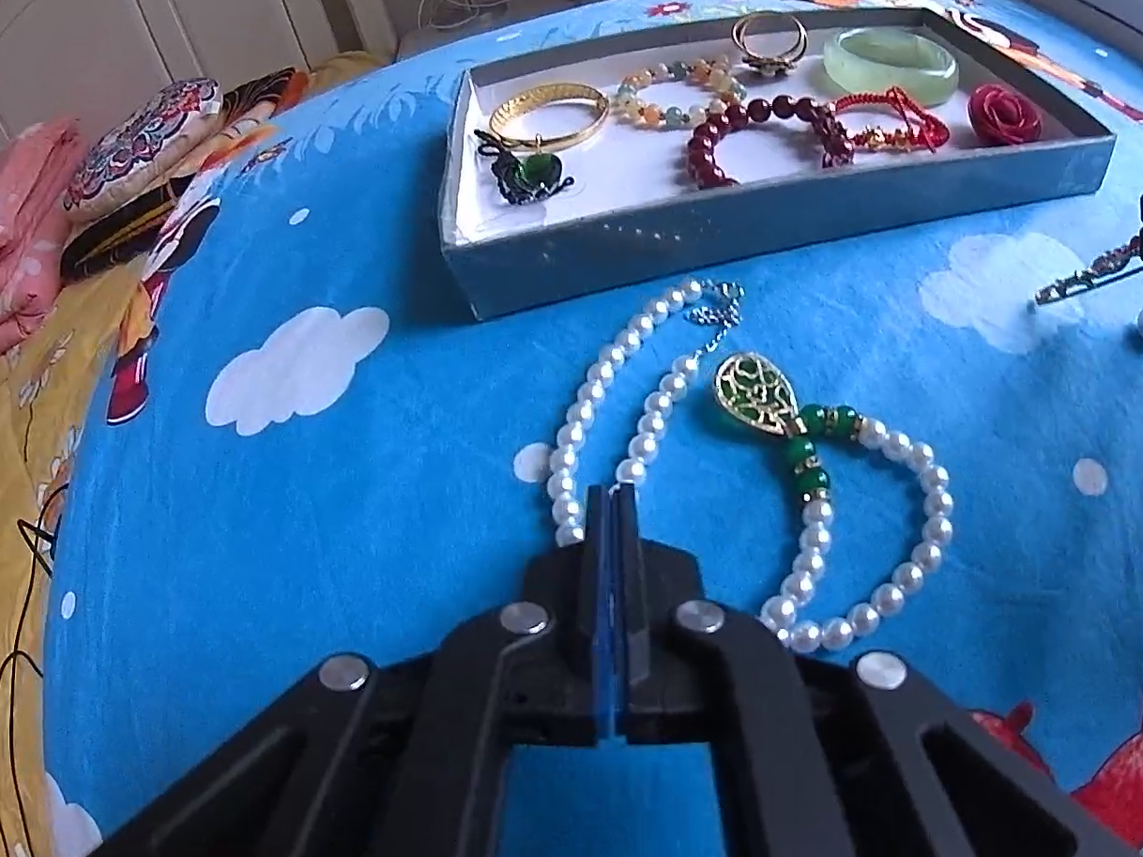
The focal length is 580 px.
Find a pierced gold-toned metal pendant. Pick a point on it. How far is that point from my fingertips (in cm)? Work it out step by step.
Where the fingertips would meet: at (611, 512), depth ≈ 13.1 cm
Pierced gold-toned metal pendant: at (752, 390), depth ≈ 15.5 cm
Ahead = object depth − fingertip depth = 15.5 − 13.1 = 2.4 cm
Right of the fingertips ≈ 3.8 cm
Down from the fingertips ≈ -2.7 cm
Distance = √(ahead² + right² + down²) = √(2.4² + 3.8² + (-2.7)²) = 5.2 cm
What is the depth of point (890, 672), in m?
0.065
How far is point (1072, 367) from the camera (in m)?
0.144
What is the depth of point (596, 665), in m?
0.075
